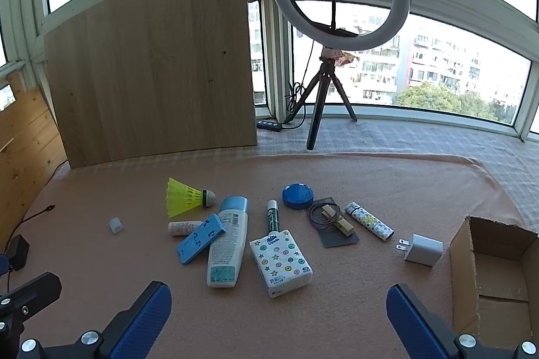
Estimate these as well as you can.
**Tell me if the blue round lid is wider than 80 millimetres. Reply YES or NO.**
NO

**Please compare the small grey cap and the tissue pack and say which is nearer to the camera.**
The closer one is the tissue pack.

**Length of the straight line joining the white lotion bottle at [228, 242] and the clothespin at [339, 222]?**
About 157 millimetres apart.

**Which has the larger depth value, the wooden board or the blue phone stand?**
The wooden board lies farther out.

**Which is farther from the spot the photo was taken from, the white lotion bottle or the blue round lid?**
The blue round lid lies farther out.

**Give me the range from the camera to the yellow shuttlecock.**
Its depth is about 386 millimetres.

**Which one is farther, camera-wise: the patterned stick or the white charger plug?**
I think the patterned stick.

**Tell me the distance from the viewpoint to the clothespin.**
Approximately 357 millimetres.

